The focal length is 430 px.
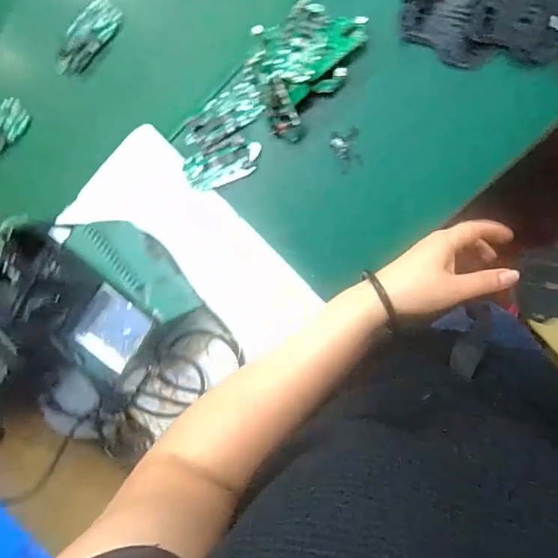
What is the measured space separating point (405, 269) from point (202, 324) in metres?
0.301

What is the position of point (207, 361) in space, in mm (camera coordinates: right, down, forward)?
(-89, 105, 577)

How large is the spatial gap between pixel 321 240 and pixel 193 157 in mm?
184

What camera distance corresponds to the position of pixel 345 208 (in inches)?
19.87

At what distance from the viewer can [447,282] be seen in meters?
0.339

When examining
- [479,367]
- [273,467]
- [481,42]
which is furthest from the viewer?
[481,42]

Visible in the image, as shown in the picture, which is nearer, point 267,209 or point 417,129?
point 417,129

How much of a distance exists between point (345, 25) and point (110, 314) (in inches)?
16.06

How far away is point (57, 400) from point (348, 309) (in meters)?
0.436

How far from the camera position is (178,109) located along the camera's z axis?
58.1cm

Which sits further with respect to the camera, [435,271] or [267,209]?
[267,209]

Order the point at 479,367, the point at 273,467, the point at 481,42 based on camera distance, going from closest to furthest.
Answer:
the point at 273,467 → the point at 479,367 → the point at 481,42

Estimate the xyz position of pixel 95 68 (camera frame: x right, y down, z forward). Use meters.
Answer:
(-0.225, -0.266, 0.562)

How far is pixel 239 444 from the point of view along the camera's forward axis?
1.021 feet

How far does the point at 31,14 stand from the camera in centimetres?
56.2

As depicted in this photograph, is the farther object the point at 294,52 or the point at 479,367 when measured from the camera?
the point at 294,52

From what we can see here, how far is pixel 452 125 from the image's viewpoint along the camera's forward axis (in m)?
0.472

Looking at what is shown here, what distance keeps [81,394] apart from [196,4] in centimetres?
51.7

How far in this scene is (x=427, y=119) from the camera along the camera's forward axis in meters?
0.477

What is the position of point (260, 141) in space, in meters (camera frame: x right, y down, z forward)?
(-0.020, -0.166, 0.516)

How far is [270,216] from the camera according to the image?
53.2 centimetres

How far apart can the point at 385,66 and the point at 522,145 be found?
0.181 metres

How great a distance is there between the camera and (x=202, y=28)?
551 millimetres
